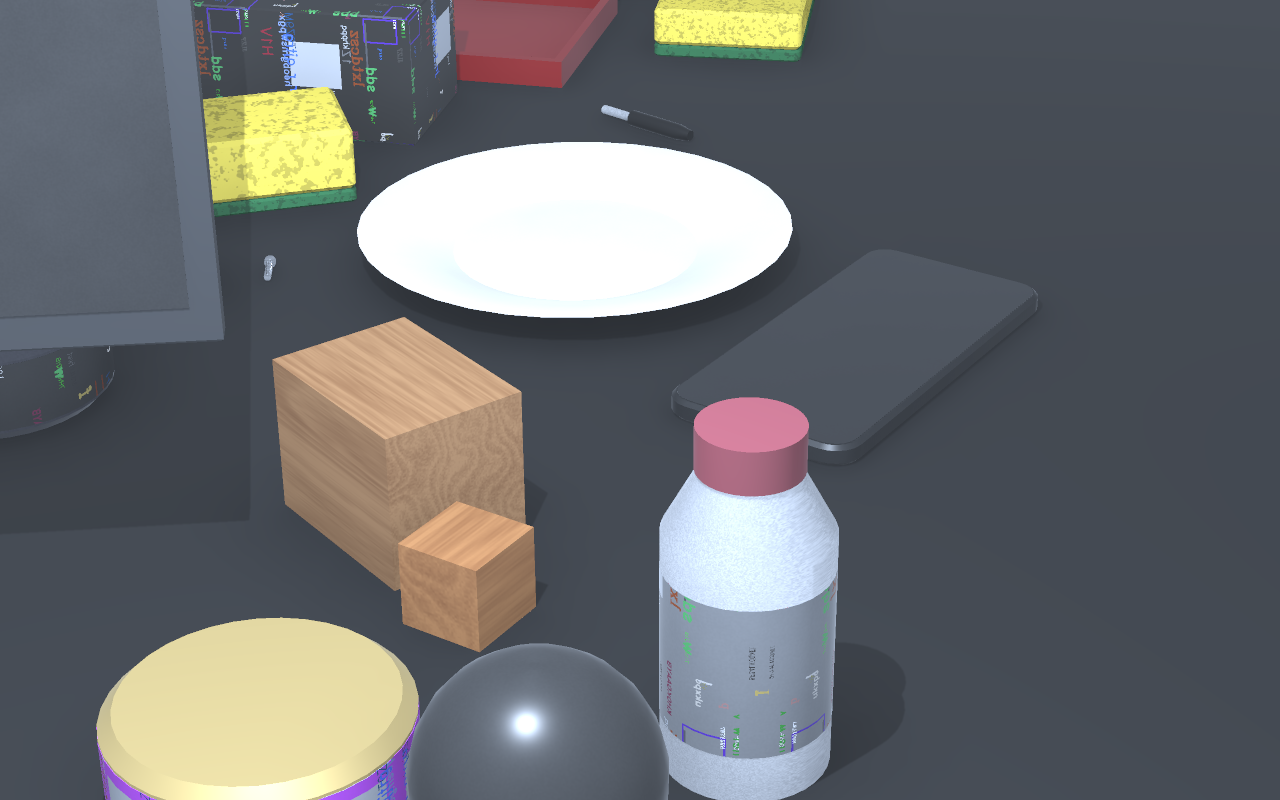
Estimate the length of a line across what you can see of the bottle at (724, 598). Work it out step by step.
Physical span ≈ 4.7 cm
Edges: (659, 598), (836, 598)
Span in the image = 836 - 659 = 177 px
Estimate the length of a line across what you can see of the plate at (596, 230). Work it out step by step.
Physical span ≈ 17.5 cm
Edges: (357, 230), (791, 230)
Span in the image = 791 - 357 = 434 px
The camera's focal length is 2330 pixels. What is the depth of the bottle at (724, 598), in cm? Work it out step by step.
Distance from the camera = focal length × physical span / span in the image = 2330 × 4.7 / 177 = 61.9 cm
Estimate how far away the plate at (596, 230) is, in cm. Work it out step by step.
Distance from the camera = focal length × physical span / span in the image = 2330 × 17.5 / 434 = 94.0 cm
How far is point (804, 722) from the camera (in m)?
0.629
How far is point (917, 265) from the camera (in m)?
0.923
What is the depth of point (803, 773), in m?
0.637
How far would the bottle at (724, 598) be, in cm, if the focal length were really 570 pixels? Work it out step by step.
Distance from the camera = focal length × physical span / span in the image = 570 × 4.7 / 177 = 15.1 cm
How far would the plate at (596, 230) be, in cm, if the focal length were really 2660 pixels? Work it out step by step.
Distance from the camera = focal length × physical span / span in the image = 2660 × 17.5 / 434 = 107.3 cm
